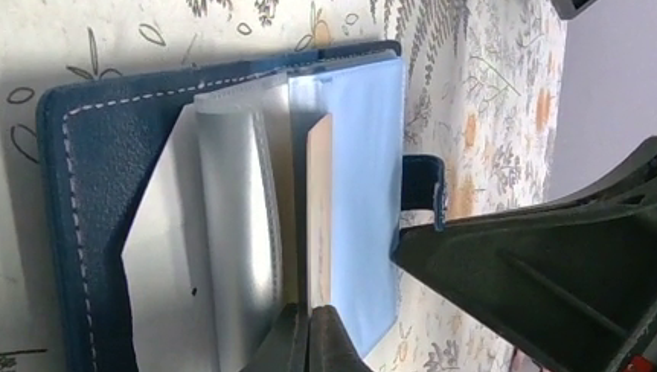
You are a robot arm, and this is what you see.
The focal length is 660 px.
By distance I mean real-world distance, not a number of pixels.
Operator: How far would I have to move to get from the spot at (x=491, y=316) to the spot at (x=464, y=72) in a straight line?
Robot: 15.4 cm
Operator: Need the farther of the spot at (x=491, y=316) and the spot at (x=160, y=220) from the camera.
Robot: The spot at (x=491, y=316)
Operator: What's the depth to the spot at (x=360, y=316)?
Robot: 20.5 cm
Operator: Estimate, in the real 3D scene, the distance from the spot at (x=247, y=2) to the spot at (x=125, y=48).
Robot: 4.3 cm
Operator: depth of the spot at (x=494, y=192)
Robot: 42.9 cm
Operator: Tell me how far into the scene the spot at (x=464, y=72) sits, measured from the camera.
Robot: 33.8 cm
